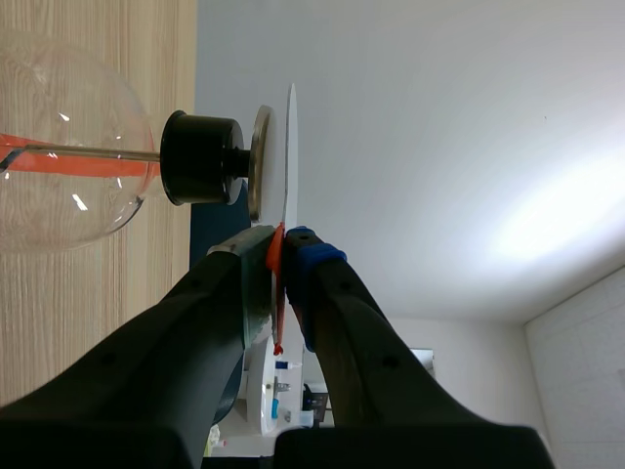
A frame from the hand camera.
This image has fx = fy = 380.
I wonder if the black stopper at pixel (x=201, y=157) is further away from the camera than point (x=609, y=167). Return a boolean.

false

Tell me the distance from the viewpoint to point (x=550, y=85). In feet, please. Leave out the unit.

3.8

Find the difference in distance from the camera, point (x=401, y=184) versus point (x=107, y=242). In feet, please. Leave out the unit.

4.1

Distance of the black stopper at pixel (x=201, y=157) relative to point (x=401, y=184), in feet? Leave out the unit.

4.9

